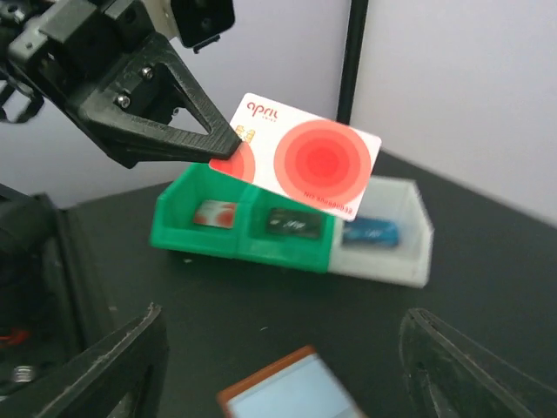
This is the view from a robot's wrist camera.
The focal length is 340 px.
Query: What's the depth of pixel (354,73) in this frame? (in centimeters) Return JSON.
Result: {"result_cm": 88.0}
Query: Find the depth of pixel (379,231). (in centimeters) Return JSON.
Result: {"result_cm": 53.9}
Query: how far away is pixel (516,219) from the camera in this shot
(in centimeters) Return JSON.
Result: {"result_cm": 60.8}
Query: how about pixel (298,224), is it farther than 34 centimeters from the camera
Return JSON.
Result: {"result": true}
